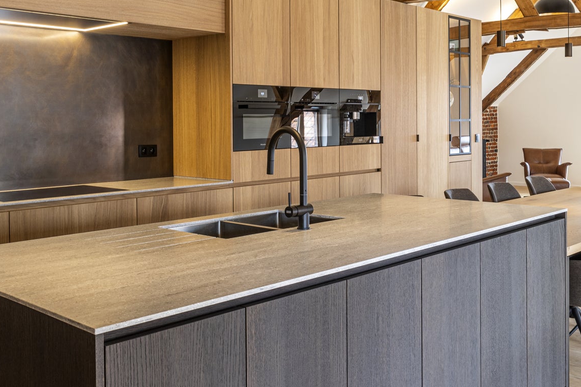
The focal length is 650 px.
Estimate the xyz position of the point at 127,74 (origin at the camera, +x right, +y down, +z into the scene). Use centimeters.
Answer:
(-114, -83, 444)

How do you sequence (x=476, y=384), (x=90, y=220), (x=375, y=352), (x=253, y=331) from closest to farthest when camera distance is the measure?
(x=253, y=331) → (x=375, y=352) → (x=476, y=384) → (x=90, y=220)

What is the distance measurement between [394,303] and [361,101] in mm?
3553

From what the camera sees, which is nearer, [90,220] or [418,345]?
[418,345]

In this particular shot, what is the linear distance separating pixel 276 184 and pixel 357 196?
1.35 metres

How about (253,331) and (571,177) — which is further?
(571,177)

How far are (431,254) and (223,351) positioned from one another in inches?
37.9

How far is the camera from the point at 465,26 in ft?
22.1

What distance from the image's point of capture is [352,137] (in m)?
5.39

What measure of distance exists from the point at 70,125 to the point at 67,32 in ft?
1.97

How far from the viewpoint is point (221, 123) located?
4434mm

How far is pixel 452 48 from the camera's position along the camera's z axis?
659cm

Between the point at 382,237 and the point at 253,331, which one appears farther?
the point at 382,237

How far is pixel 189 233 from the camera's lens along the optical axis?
2.46 meters

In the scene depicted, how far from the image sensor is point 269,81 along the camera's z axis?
4.62 m

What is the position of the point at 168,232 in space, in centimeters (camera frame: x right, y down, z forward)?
(-46, 15, 246)

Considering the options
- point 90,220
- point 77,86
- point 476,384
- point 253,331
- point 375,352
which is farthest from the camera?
point 77,86

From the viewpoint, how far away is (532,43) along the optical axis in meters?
11.0

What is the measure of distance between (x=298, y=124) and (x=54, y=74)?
1.80 m

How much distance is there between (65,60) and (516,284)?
2.95 meters

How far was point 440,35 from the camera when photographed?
6388 mm

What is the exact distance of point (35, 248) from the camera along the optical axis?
2.09m

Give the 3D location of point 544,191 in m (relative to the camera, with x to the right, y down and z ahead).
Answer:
(2.18, -0.02, 5.81)
